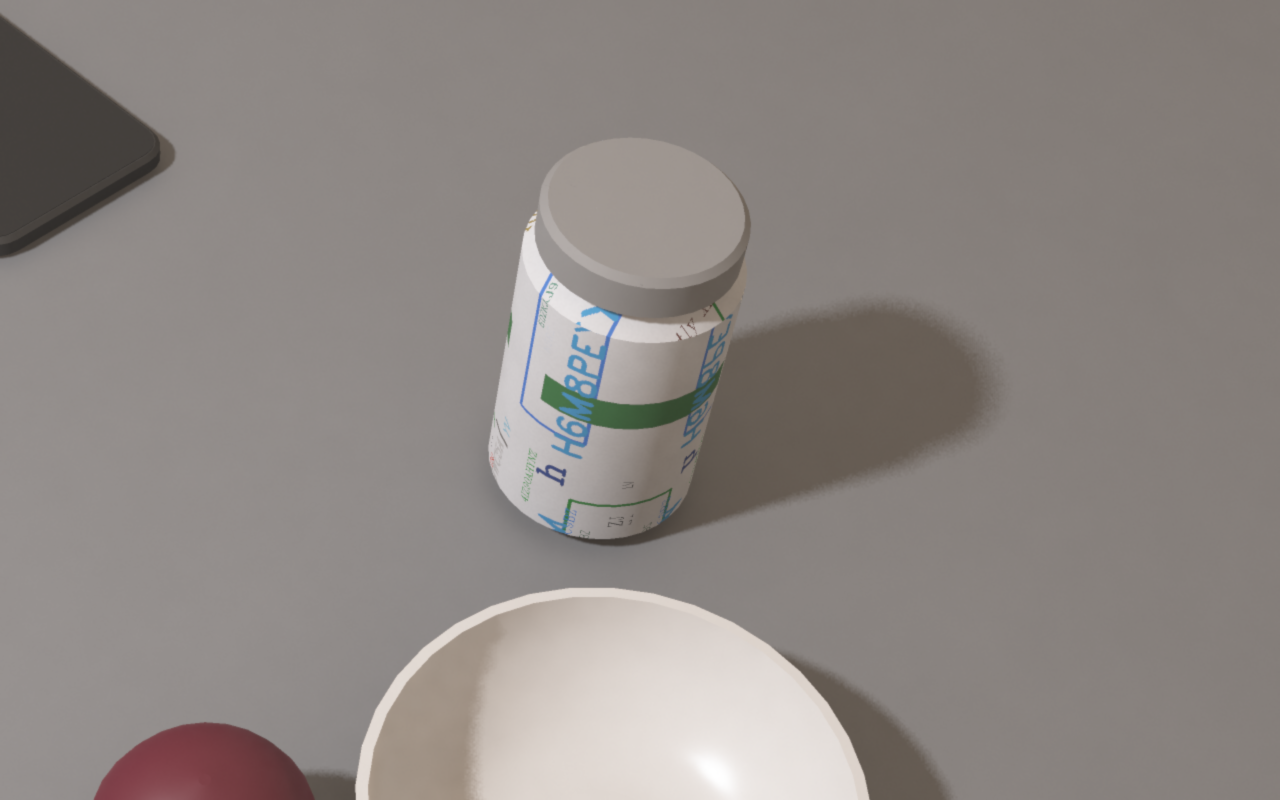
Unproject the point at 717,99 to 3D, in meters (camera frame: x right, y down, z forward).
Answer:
(0.028, -0.108, 0.785)

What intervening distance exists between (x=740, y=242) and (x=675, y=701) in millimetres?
125

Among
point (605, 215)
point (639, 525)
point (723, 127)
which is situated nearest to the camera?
point (605, 215)

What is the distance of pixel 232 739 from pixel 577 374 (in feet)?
0.45

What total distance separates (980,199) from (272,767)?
0.36 m

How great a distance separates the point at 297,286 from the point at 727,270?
0.18 meters

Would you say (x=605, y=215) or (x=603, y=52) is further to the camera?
(x=603, y=52)

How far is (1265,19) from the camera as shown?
2.854 ft

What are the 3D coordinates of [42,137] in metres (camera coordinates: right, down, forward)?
(-0.193, -0.085, 0.707)

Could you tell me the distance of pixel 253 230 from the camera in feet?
2.32

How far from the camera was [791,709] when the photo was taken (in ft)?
1.90

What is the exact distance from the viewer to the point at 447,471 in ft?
2.14

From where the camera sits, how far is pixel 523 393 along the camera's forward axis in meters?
0.61

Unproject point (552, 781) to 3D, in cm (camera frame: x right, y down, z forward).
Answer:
(-2.3, 10.2, 58.5)

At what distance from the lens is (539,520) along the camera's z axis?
2.092 feet

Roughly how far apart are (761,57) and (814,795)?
12.88 inches

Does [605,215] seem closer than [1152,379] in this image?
Yes

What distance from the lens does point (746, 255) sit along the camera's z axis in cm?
73.5

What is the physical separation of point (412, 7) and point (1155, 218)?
277mm

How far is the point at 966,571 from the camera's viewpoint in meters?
0.66

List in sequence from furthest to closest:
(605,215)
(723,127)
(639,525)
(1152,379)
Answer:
(723,127) > (1152,379) > (639,525) > (605,215)

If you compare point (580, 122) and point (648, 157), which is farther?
point (580, 122)

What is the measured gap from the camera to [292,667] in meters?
0.60
